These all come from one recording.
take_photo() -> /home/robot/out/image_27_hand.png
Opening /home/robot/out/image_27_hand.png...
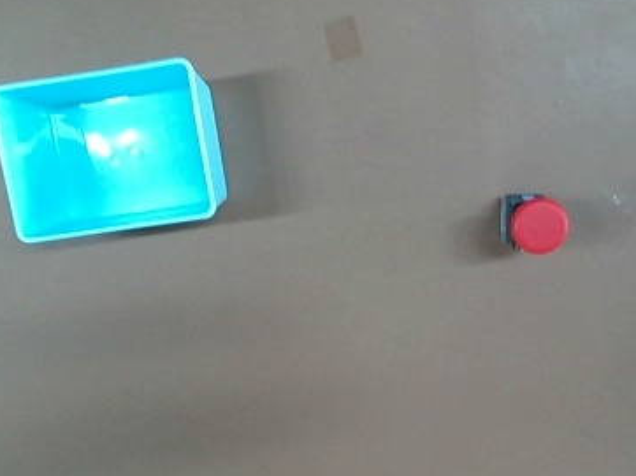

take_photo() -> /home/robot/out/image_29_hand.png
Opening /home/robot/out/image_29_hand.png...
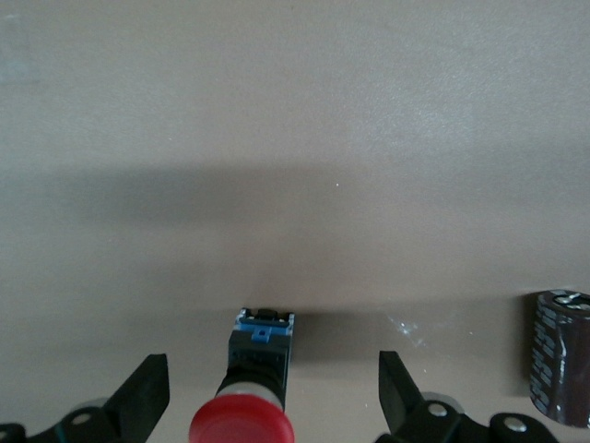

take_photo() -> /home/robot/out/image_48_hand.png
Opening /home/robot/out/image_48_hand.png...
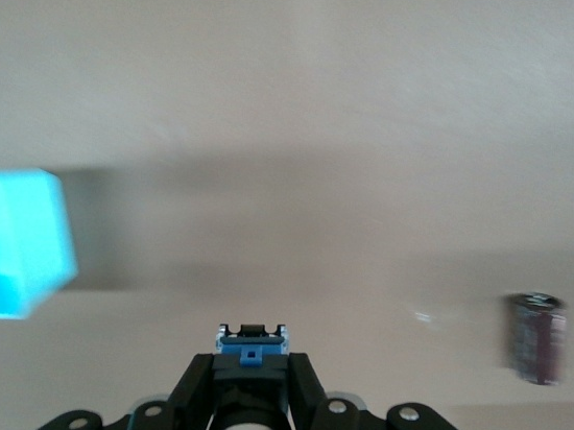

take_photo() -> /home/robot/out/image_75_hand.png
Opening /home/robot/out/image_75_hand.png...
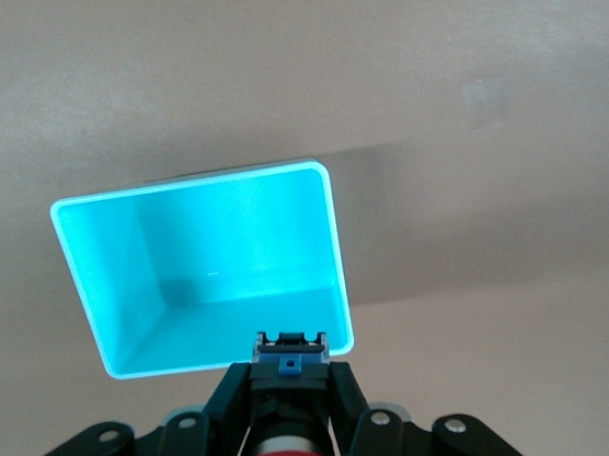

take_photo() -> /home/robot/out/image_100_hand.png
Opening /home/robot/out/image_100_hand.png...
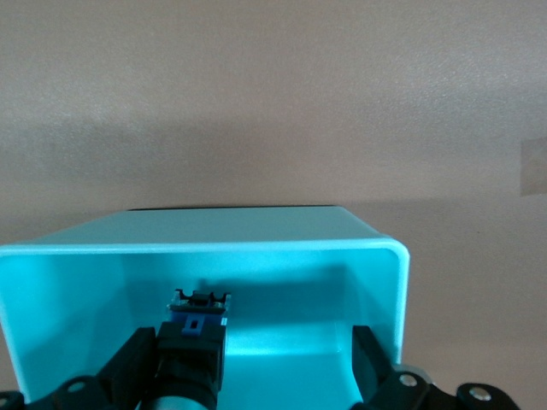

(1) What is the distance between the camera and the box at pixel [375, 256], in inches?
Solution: ~5.4 inches
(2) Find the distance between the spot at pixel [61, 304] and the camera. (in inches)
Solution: ~5.7 inches
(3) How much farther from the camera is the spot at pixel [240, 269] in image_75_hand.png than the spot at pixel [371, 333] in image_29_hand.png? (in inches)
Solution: 3.9 inches
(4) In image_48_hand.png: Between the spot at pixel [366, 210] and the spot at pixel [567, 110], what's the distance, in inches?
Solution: ~5.9 inches
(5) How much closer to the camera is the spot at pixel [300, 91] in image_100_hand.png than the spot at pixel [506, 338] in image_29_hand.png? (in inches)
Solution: 1.4 inches
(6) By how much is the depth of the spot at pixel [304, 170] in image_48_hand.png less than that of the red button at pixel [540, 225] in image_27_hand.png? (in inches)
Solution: 5.4 inches
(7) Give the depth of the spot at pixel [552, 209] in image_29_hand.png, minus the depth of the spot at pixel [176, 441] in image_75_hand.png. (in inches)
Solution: 2.9 inches
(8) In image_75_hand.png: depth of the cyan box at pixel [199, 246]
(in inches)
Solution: ~11.5 inches
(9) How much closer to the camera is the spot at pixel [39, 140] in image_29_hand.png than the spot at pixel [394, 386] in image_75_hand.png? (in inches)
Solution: 5.5 inches
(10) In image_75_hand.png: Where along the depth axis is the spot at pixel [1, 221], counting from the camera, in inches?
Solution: ~11.7 inches
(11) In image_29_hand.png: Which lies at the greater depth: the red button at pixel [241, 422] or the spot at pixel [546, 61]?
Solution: the spot at pixel [546, 61]
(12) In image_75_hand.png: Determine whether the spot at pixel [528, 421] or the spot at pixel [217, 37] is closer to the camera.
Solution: the spot at pixel [217, 37]
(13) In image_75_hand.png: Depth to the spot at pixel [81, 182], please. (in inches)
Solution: ~11.2 inches
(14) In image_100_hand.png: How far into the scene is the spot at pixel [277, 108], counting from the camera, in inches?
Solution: ~6.4 inches
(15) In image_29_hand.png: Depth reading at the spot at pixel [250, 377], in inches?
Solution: ~5.6 inches
